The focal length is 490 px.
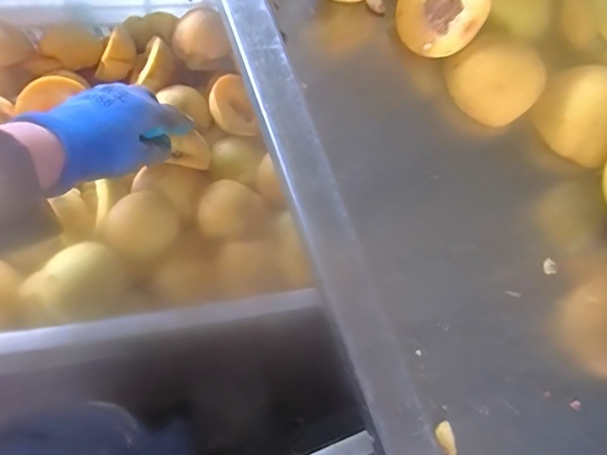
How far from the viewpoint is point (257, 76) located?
0.28 m

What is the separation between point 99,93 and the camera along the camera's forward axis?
0.38m

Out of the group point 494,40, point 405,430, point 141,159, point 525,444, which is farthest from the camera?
point 141,159

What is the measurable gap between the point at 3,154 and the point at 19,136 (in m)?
0.02

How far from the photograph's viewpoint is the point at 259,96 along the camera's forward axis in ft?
0.89

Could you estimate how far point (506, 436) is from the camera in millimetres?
276

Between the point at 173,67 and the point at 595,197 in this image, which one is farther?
the point at 173,67

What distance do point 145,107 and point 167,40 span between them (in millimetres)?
193

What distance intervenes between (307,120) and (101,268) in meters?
0.28

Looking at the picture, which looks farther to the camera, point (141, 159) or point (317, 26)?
point (141, 159)

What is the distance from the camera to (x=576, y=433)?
0.28m

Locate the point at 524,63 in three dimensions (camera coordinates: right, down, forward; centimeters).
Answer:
(14.4, -10.8, 31.8)

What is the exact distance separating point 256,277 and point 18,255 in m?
0.20

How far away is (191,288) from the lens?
45.9 cm

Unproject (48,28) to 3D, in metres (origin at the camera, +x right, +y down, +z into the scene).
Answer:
(-0.278, -0.217, 0.529)

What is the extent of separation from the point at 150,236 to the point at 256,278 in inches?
4.10

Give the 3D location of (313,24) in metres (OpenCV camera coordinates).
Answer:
(0.008, -0.152, 0.364)

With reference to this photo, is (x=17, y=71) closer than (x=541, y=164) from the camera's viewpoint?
No

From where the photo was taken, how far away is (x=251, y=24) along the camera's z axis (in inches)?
11.24

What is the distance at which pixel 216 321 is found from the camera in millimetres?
420

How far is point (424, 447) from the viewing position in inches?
8.57

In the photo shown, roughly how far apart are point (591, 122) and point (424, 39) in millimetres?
123

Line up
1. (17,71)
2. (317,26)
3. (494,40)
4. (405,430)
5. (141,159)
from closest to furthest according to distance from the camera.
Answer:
(405,430) → (494,40) → (317,26) → (141,159) → (17,71)
